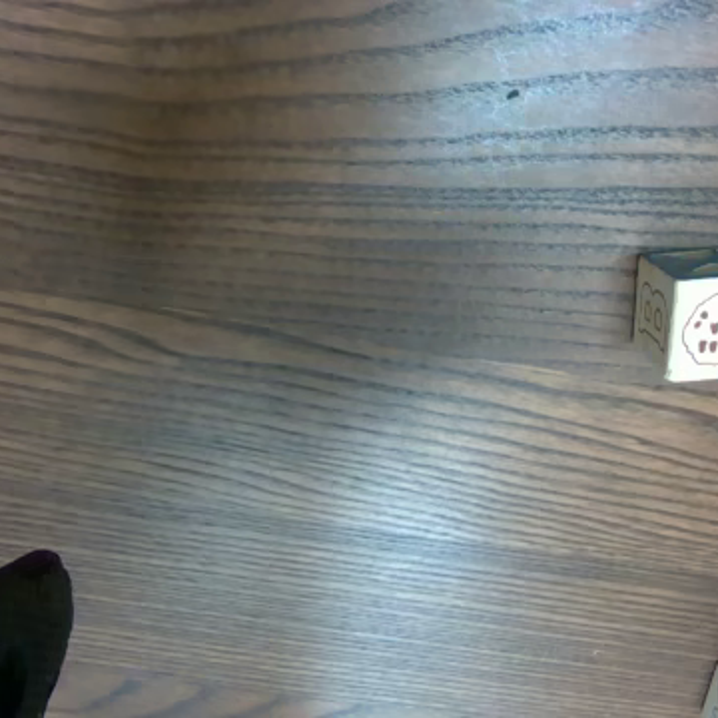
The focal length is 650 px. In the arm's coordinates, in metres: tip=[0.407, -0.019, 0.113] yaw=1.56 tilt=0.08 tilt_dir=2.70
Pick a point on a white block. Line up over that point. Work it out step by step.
White block: at (709, 290)
Where the gripper would land: (385, 326)
Error right in the image ~ 0.086 m
Error up in the image ~ 0.021 m
Image right, in the arm's axes = (cos(yaw), sin(yaw)) = (cos(1.56), sin(1.56)) = (0.011, 1.000)
Image up, in the arm's axes = (-sin(yaw), cos(yaw)) = (-1.000, 0.011)
Move = error right * image right + error up * image up = 0.086 * (0.011, 1.000) + 0.021 * (-1.000, 0.011) = (-0.020, 0.086) m
Goal = tip + move = (0.407, -0.019) + (-0.020, 0.086) = (0.387, 0.067) m
Length of the move = sqrt((-0.020)**2 + 0.086**2) = 0.088 m
Lined up before moving (within 0.02 m)? 0.088 >= 0.02, so no
